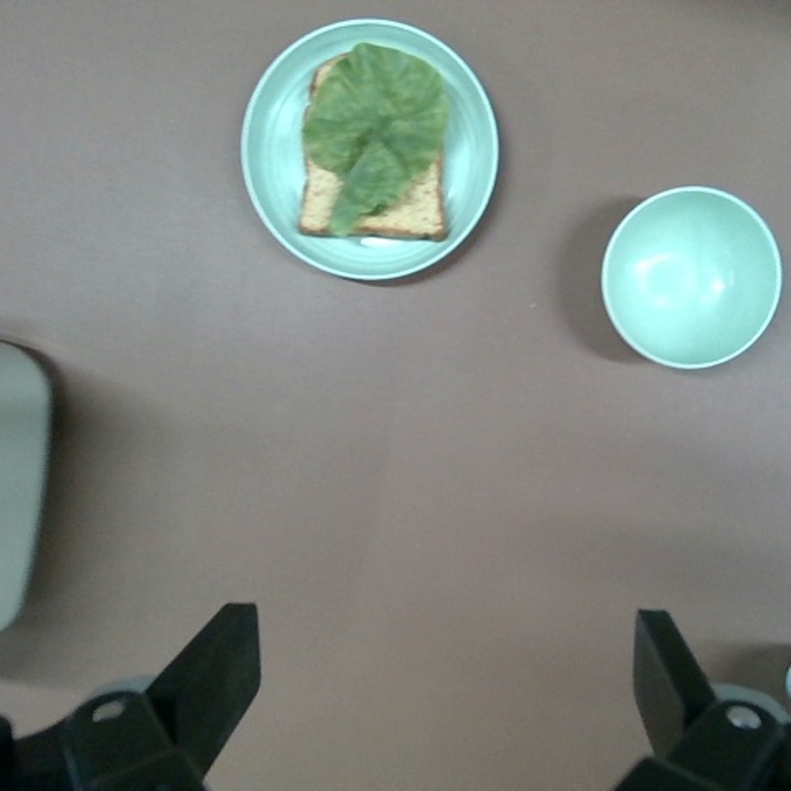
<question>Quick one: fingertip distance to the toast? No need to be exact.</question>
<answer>40 cm</answer>
